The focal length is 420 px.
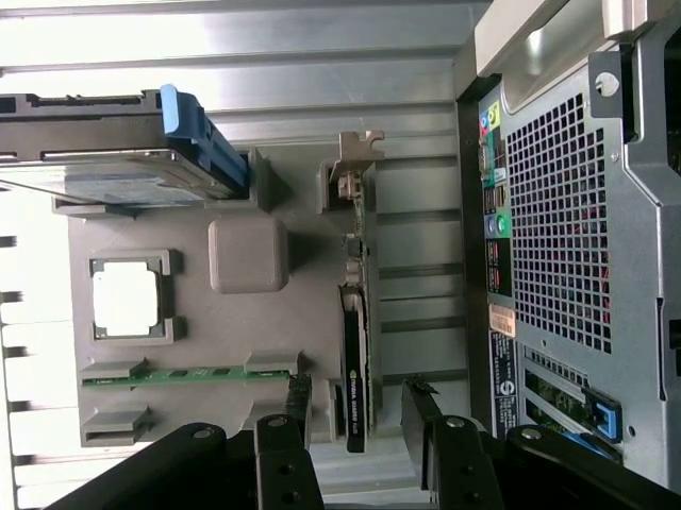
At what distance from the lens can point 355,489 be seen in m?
0.31

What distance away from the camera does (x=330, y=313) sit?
30.3 cm

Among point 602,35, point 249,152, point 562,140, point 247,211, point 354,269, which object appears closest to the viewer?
point 602,35

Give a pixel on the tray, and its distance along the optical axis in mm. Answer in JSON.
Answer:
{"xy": [203, 332], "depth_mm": 298}

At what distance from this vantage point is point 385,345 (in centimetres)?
30.9

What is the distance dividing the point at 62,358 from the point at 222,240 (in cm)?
23.0

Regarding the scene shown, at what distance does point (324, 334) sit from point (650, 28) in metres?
0.24

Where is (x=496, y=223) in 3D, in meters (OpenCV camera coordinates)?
(0.101, -0.023, 0.270)

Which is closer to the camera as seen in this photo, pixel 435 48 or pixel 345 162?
pixel 345 162

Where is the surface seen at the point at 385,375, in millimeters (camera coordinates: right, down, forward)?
(34, 86, 309)

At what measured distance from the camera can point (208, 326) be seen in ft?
0.98

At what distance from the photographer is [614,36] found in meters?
0.15

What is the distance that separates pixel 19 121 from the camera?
0.14 metres

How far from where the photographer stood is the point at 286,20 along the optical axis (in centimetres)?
30.2

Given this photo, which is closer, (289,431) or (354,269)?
(289,431)

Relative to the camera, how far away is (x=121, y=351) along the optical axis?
0.29 metres

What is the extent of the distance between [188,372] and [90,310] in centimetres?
8.1

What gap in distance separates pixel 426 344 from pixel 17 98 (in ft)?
0.88

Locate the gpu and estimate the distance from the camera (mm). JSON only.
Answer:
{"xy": [356, 319], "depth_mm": 225}
